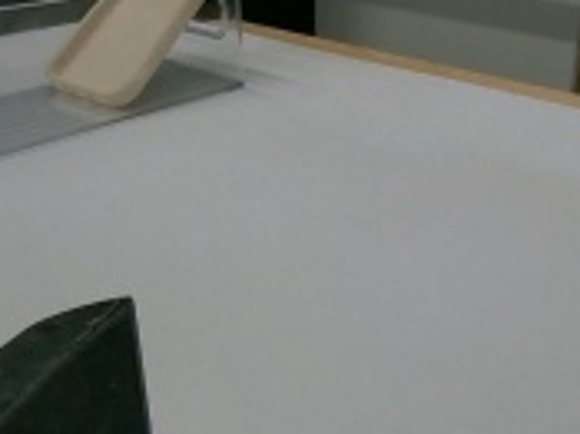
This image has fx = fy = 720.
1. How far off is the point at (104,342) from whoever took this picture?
About 3.3 in.
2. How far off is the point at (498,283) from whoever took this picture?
About 10.9 in.
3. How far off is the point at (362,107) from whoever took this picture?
About 18.6 in.
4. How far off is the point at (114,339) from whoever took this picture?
About 3.3 in.
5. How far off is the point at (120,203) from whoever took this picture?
About 14.1 in.
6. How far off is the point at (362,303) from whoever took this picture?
About 10.6 in.
